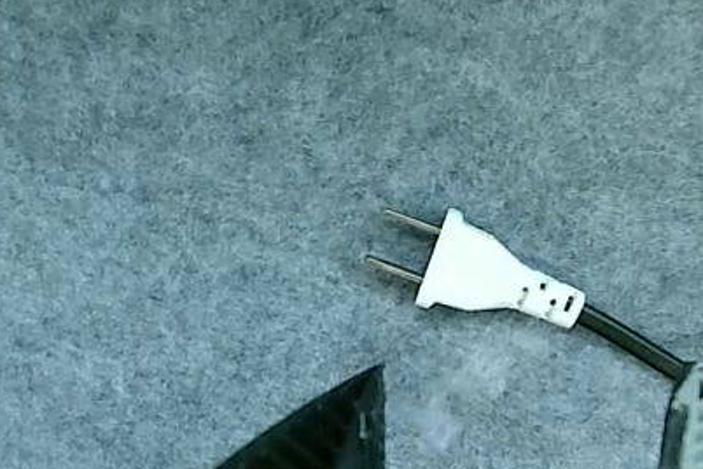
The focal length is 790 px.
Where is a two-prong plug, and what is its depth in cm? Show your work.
Pixel: (471, 275)
Edges: (470, 310), (481, 230)
Span in pixels = √((481 − 470)² + (310 − 230)²) = 81 px
Actual span ≈ 1.9 cm
Distance from the camera = focal length × actual span ÷ span in pixels = 790 × 1.9 ÷ 81 = 18.5 cm
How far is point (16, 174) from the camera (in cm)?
20.6
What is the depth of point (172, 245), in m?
0.20
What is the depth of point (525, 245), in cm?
19.3
